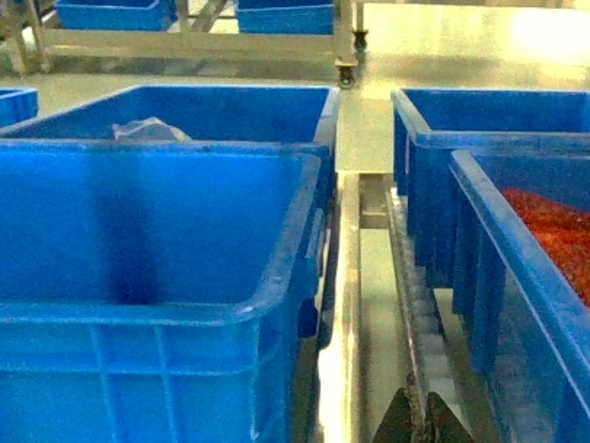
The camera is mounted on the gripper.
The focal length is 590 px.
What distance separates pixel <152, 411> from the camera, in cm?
27.7cm
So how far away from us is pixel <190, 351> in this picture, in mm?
264mm
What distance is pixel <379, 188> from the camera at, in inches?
41.4in
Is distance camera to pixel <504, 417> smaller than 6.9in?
no
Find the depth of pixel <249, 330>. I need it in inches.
10.3in
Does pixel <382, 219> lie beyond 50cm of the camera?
yes
